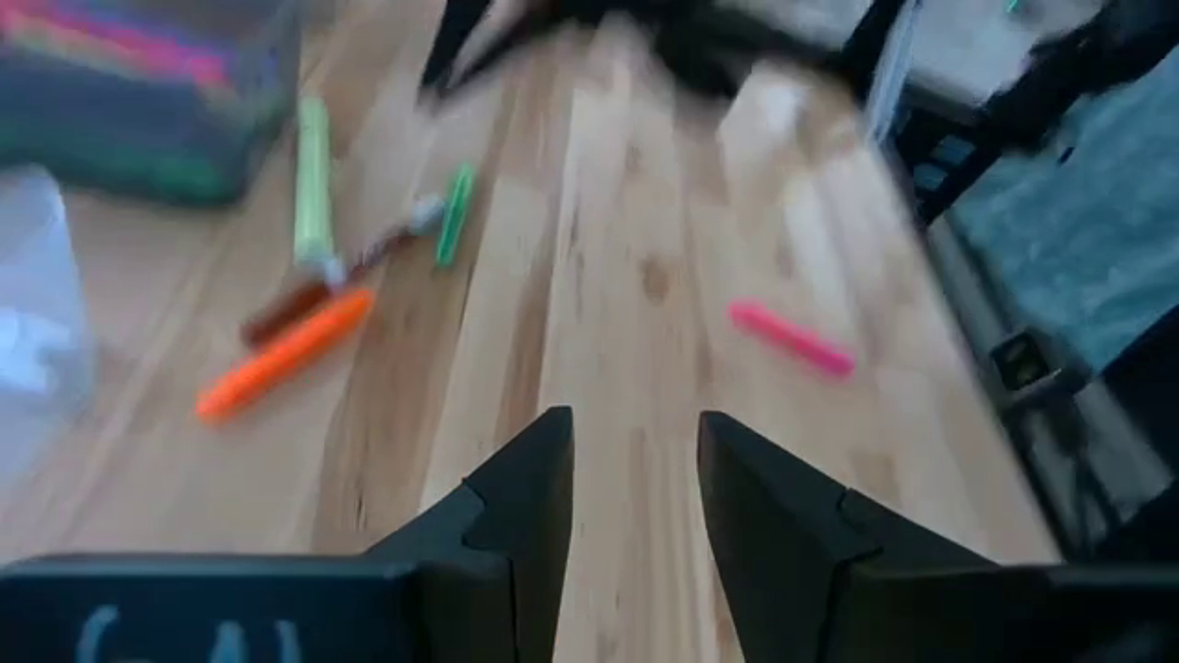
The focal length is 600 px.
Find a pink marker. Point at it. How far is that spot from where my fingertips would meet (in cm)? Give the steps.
Where the fingertips would meet: at (649, 442), depth ~ 11.0 cm
Pink marker: at (750, 315), depth ~ 37.7 cm
Ahead = object depth - fingertip depth = 37.7 - 11.0 = 26.7 cm
Right of the fingertips ~ 8.9 cm
Down from the fingertips ~ -3.3 cm
Total distance = sqrt(ahead**2 + right**2 + down**2) = sqrt(26.7**2 + 8.9**2 + (-3.3)**2) = 28.3 cm
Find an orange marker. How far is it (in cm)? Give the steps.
Pixel: (291, 350)
Edge pixels: (198, 415), (373, 296)
Apparent span = sqrt((373 - 198)**2 + (415 - 296)**2) = 212 px
Real span ~ 9.1 cm
Depth = focal length * real span / apparent span = 600 * 9.1 / 212 = 25.8 cm
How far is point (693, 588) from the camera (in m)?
0.262
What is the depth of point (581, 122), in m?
0.457
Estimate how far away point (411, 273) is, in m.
0.316
